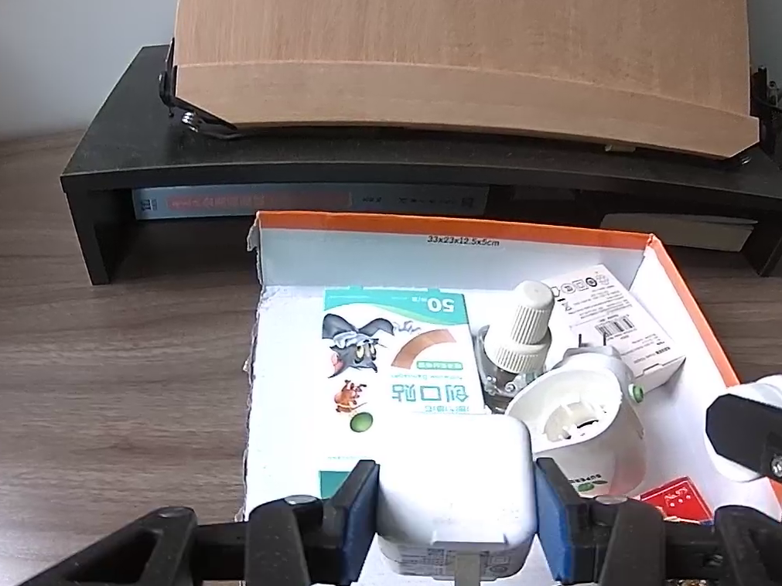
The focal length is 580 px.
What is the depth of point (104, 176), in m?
0.241
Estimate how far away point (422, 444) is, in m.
0.145
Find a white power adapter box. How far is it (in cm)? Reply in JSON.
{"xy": [457, 499], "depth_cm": 13.4}
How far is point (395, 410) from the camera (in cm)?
23.0
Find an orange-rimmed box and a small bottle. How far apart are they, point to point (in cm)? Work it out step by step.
Orange-rimmed box: pixel (306, 251), depth ≈ 29.4 cm
Small bottle: pixel (513, 345), depth ≈ 23.5 cm
Gap across the image ≈ 11.3 cm
Depth gap = 29.4 − 23.5 = 5.9 cm
Total distance = √(gap across the image² + depth gap²) = √(11.3² + 5.9²) = 12.7 cm
